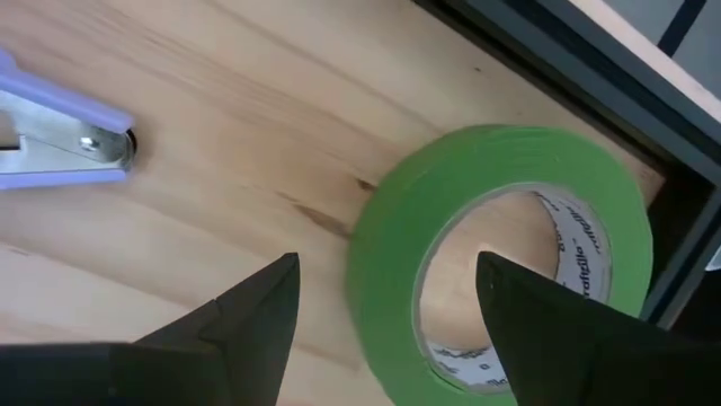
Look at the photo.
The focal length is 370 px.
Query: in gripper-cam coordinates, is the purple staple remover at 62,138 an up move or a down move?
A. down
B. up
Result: B
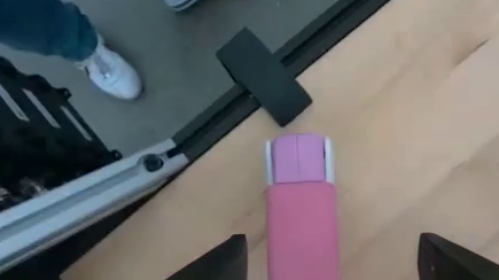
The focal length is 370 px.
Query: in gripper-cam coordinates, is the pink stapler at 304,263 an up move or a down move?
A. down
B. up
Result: A
